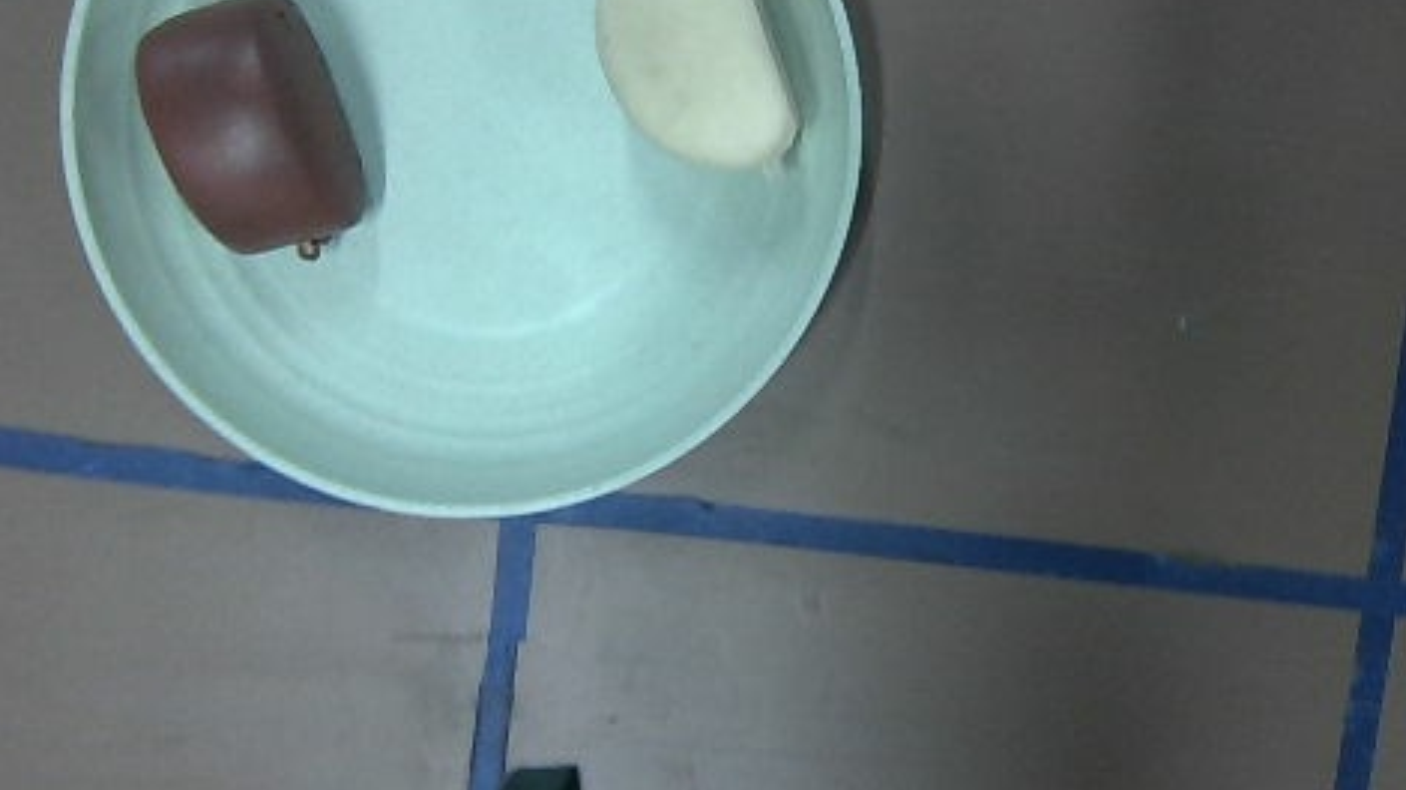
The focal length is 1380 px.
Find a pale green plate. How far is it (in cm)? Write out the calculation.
Pixel: (554, 306)
Edges: (64, 115), (860, 115)
Apparent size = 860 - 64 = 796 px
True size: about 19.7 cm
Depth = focal length * true size / apparent size = 1380 * 19.7 / 796 = 34.2 cm
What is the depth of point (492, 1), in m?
0.37
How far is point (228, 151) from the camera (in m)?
0.33
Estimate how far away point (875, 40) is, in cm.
37.4
